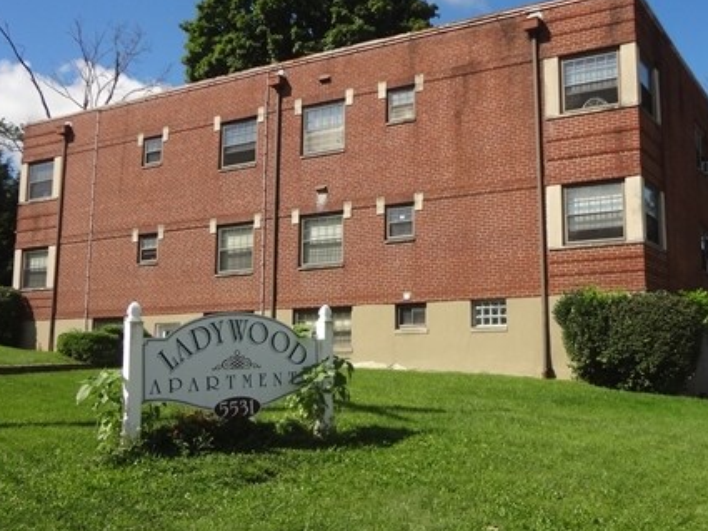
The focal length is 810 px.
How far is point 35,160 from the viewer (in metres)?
27.9

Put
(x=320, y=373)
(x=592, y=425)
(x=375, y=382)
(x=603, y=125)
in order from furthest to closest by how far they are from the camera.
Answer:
(x=603, y=125) > (x=375, y=382) > (x=592, y=425) > (x=320, y=373)

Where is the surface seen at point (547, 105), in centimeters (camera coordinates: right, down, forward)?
(434, -359, 1781)

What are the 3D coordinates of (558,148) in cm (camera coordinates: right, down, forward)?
(453, -258, 1752)

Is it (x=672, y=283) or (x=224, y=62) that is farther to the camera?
(x=224, y=62)

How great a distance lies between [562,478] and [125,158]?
20924 mm

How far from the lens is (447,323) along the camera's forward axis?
18406 mm

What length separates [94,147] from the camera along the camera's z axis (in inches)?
1033

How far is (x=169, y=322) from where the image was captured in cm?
2329

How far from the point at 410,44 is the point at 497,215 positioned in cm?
514

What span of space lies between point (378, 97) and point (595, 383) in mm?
8990

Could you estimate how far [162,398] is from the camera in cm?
763

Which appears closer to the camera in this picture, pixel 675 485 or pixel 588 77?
pixel 675 485

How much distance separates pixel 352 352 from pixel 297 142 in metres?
5.89

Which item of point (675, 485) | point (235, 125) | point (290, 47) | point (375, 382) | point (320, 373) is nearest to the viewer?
point (675, 485)

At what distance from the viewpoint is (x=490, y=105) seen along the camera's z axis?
60.9ft

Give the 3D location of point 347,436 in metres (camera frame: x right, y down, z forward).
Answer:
(-0.06, 1.79, 8.48)

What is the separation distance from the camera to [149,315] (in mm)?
23724

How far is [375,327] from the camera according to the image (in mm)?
19481

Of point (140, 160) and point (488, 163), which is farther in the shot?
point (140, 160)

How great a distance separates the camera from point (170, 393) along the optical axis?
7679 millimetres

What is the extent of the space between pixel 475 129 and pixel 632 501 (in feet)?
44.0

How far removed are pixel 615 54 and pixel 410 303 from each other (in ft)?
23.9
